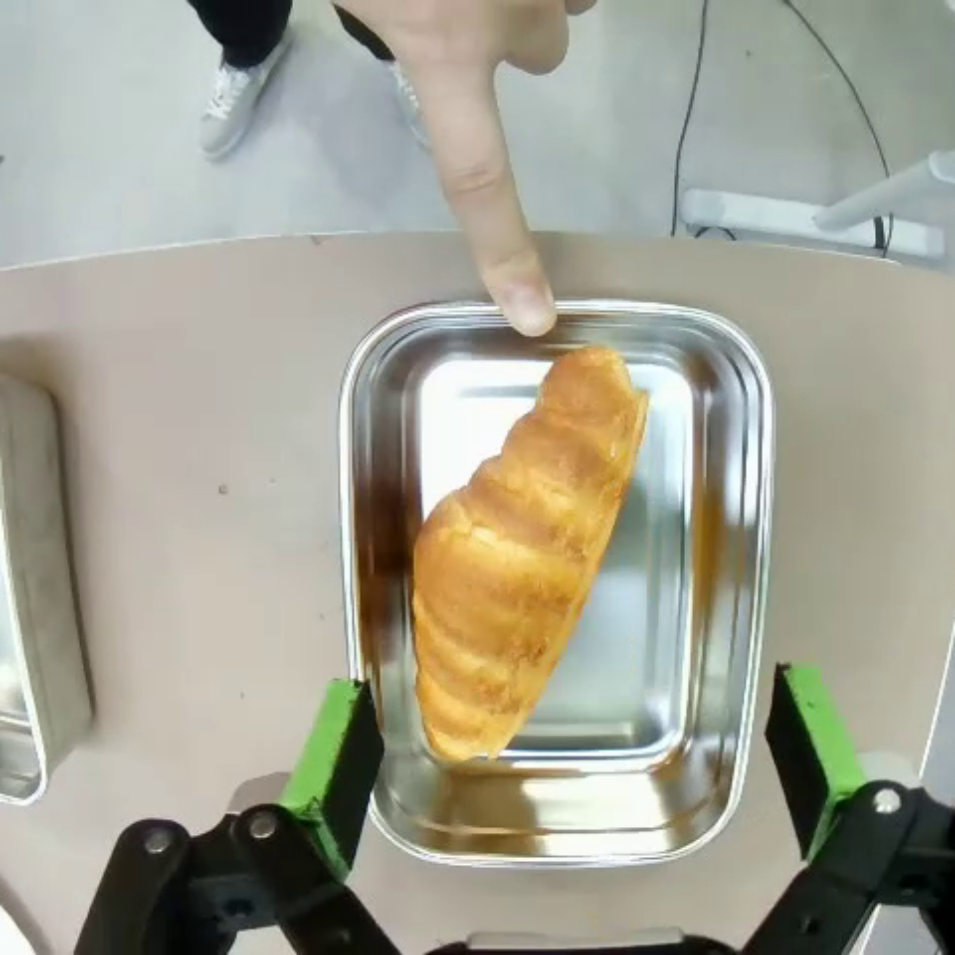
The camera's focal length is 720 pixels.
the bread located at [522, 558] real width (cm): 4.9
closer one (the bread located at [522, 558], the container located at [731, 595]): bread
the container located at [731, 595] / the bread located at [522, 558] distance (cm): 7.9
